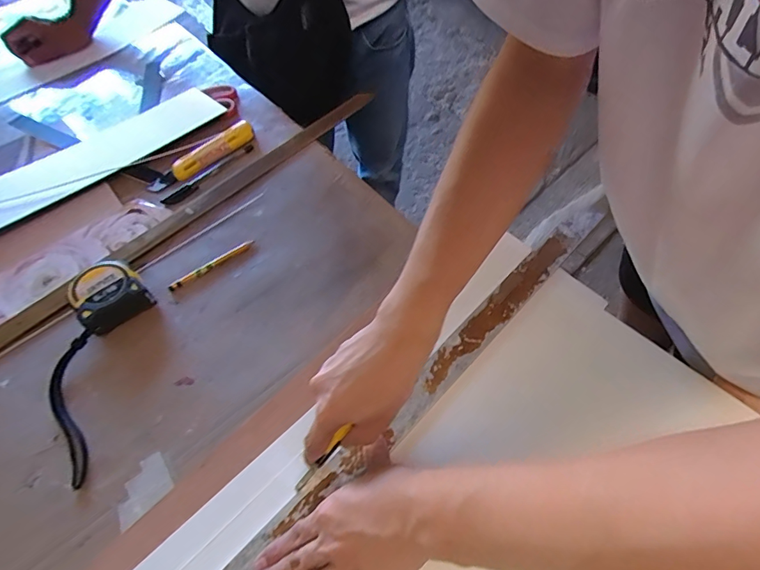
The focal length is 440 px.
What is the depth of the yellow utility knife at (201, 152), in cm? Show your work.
Opposite edges: (149, 190), (252, 126)
Physical span across the view ≈ 16.9 cm
Apparent span = sqrt((252 - 149)^2 + (190 - 126)^2) = 121 px
Distance from the camera = focal length * physical span / apparent span = 440 * 16.9 / 121 = 61.5 cm
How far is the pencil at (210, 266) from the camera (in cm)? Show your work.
Opposite edges: (168, 289), (253, 242)
Physical span across the view ≈ 11.7 cm
Apparent span = sqrt((253 - 168)^2 + (289 - 242)^2) = 97 px
Distance from the camera = focal length * physical span / apparent span = 440 * 11.7 / 97 = 53.1 cm
